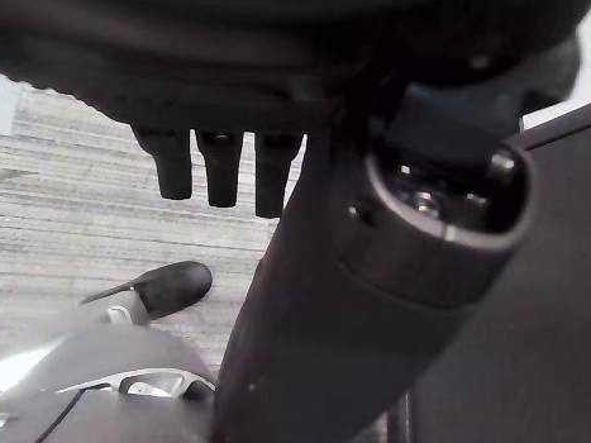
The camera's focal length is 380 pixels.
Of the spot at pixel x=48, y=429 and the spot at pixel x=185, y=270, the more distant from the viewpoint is the spot at pixel x=185, y=270.
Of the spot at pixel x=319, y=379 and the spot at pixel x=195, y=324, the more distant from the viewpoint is the spot at pixel x=195, y=324.
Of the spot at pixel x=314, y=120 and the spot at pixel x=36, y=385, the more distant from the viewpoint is the spot at pixel x=36, y=385.
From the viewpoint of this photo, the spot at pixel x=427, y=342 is 0.067 m away.
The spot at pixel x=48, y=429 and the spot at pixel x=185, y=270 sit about 0.474 m from each other.
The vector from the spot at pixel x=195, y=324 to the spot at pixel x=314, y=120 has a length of 0.607 m.
